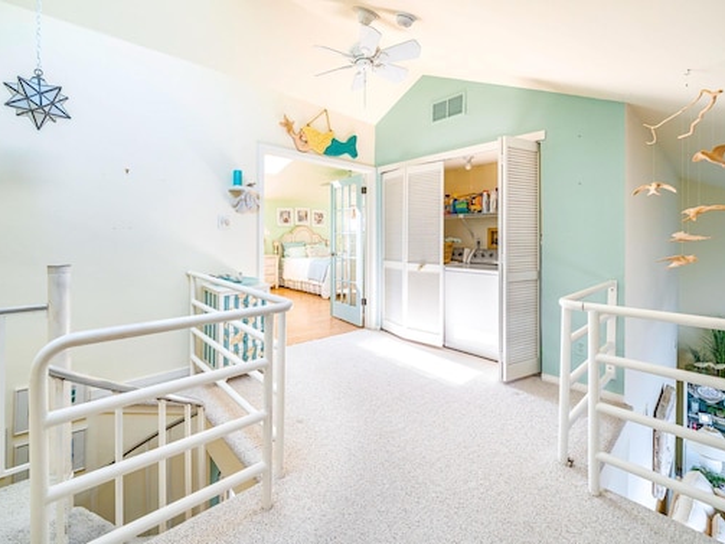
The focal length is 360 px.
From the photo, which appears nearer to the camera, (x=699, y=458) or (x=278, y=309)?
(x=278, y=309)

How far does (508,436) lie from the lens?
7.38 feet

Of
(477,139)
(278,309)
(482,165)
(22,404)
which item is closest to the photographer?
(278,309)

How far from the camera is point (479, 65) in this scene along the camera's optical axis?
304 cm

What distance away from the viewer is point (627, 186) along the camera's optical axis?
290 cm

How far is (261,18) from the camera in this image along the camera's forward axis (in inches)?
109

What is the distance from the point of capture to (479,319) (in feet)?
12.1

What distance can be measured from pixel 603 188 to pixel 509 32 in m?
1.47

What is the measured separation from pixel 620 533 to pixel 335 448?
128 centimetres

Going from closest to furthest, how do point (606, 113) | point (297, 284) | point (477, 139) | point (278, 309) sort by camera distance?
point (278, 309) → point (606, 113) → point (477, 139) → point (297, 284)

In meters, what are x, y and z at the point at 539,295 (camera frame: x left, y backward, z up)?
(-1.55, -3.35, -0.20)

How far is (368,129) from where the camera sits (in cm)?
447

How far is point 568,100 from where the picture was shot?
122 inches

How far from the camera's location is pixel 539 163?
3303 mm

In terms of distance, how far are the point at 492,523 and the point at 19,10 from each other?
12.6 ft

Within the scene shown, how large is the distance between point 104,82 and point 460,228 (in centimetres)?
394

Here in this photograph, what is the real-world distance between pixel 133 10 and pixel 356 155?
8.15 feet

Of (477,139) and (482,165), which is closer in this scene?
(477,139)

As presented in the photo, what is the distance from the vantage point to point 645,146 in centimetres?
325

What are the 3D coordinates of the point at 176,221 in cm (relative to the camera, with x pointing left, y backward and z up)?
(155, -285, 42)

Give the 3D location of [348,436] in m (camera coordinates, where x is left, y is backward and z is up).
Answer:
(0.10, -2.16, -0.98)

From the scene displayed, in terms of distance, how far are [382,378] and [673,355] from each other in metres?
4.32

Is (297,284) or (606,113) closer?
(606,113)
